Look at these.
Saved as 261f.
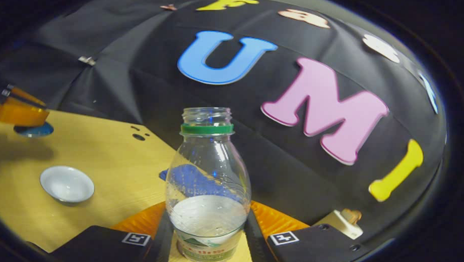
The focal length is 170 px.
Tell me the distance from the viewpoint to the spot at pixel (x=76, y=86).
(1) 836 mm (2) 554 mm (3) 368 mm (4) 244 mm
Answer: 2
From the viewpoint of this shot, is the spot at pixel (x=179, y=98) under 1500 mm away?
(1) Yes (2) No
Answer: 1
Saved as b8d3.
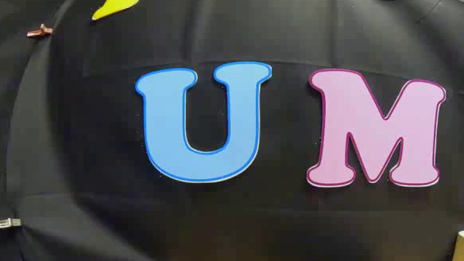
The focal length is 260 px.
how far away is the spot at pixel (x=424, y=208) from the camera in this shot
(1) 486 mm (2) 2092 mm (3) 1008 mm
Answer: 1
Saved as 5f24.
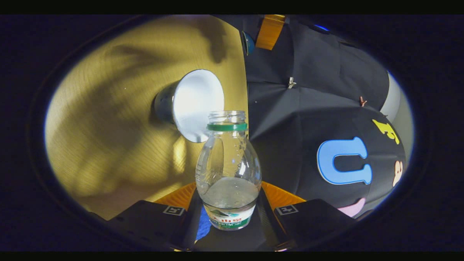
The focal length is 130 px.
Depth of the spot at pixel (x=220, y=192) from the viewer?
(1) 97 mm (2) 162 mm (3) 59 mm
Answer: 1
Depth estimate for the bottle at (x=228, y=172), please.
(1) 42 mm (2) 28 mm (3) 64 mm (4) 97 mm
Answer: 4
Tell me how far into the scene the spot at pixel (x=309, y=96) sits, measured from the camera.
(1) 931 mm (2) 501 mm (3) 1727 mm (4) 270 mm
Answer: 2
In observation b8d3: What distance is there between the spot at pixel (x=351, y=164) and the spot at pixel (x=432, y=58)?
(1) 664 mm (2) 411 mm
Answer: 2
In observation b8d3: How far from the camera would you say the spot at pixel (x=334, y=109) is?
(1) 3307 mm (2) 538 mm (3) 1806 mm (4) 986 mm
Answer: 2
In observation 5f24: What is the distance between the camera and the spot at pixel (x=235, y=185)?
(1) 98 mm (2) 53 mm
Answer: 1
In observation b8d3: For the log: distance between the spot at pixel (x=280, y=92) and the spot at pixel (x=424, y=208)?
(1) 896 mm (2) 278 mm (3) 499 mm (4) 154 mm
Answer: 3
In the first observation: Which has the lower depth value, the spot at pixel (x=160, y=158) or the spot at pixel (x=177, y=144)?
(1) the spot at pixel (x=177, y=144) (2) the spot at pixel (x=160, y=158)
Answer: 2
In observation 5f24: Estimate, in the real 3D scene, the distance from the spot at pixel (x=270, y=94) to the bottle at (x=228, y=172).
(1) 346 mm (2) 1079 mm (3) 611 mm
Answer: 3
